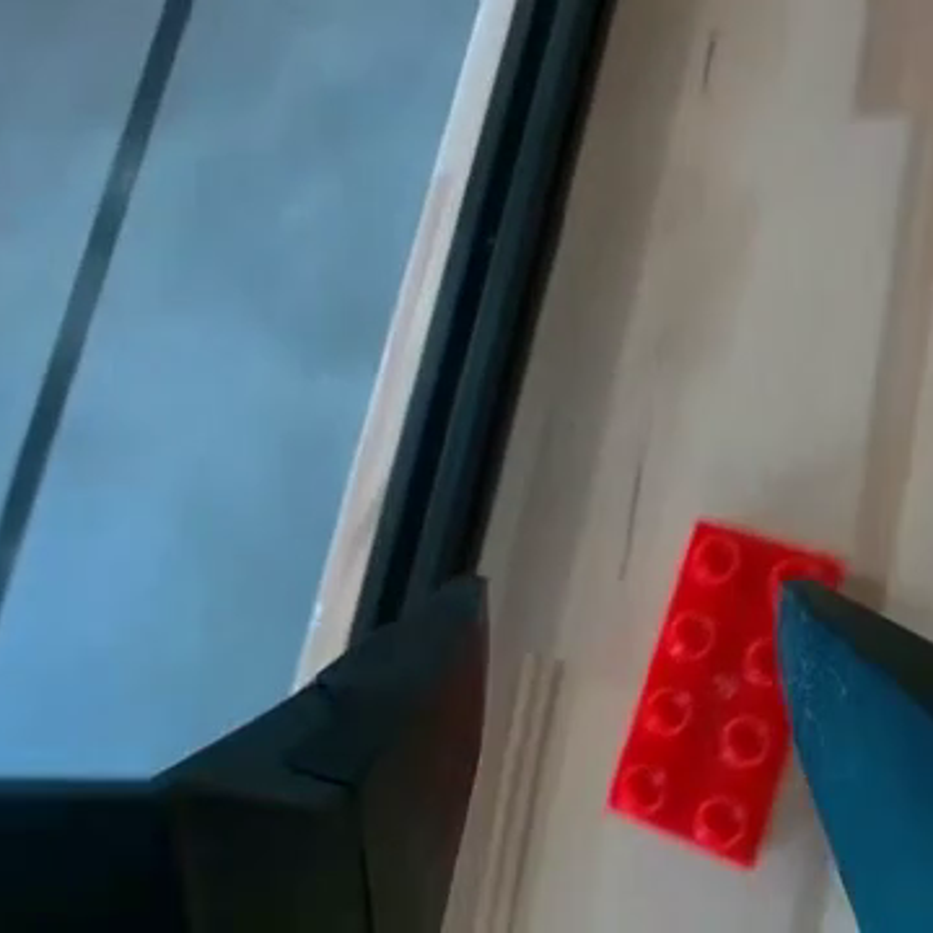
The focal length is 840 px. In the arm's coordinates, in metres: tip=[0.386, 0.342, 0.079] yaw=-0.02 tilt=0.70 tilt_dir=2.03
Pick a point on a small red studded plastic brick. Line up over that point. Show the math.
Small red studded plastic brick: at (716, 698)
Going straight down, the gripper lands at: (740, 647)
Error right in the picture ≈ -0.006 m
Error up in the picture ≈ -0.010 m
Picture right, in the arm's axes = (cos(yaw), sin(yaw)) = (cos(-0.02), sin(-0.02)) = (1.000, -0.020)
Picture up, in the arm's axes = (-sin(yaw), cos(yaw)) = (0.020, 1.000)
Move = error right × picture right + error up × picture up = -0.006 × (1.000, -0.020) + (-0.010) × (0.020, 1.000) = (-0.006, -0.010) m
Target = tip + move = (0.386, 0.342) + (-0.006, -0.010) = (0.380, 0.332) m
Length of the move = √((-0.006)² + (-0.010)²) = 0.012 m
Lined up to begin with (within 0.02 m)? 0.012 < 0.02, so yes
